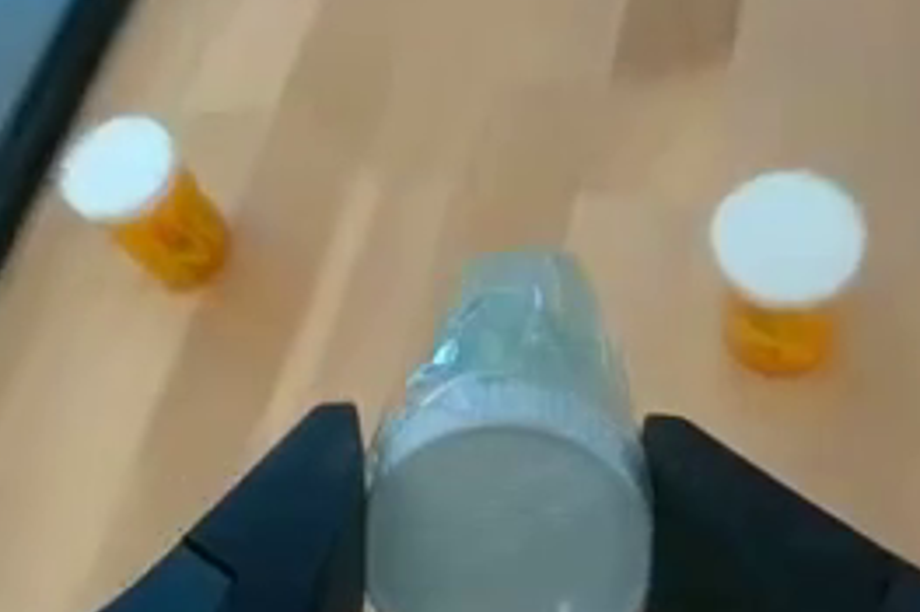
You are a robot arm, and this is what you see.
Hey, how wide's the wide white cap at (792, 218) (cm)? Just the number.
4.5
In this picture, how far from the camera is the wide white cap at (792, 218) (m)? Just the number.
0.345
